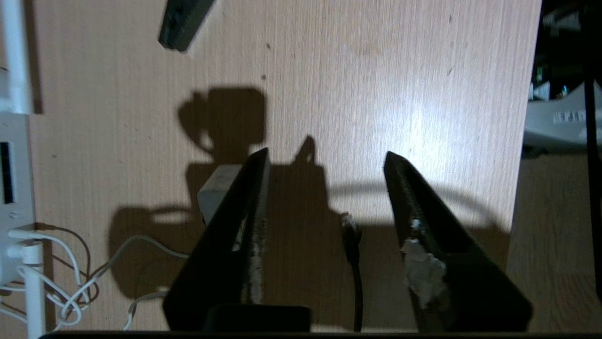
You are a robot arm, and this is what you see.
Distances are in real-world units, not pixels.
Operator: what is distance between the spot at pixel 35,85 and the spot at pixel 270,284
Round it.
Robot: They're about 12 in apart.
Operator: Guess how far the spot at pixel 440,150 is from the lens. Round it.
Robot: Roughly 10 in.
Operator: The spot at pixel 270,284 closer than the spot at pixel 550,231?
Robot: Yes
